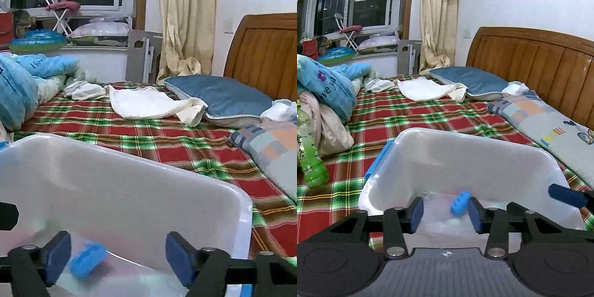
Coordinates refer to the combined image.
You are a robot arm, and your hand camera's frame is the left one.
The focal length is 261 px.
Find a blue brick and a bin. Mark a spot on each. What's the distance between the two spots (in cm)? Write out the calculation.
Blue brick: pixel (88, 260), depth ≈ 29.4 cm
Bin: pixel (192, 182), depth ≈ 24.7 cm
Gap in the image plane ≈ 14.3 cm
Depth gap = 29.4 − 24.7 = 4.7 cm
Total distance = √(gap in the image plane² + depth gap²) = √(14.3² + 4.7²) = 15.1 cm
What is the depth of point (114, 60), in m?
1.98
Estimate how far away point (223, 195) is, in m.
0.23
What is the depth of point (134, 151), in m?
0.64
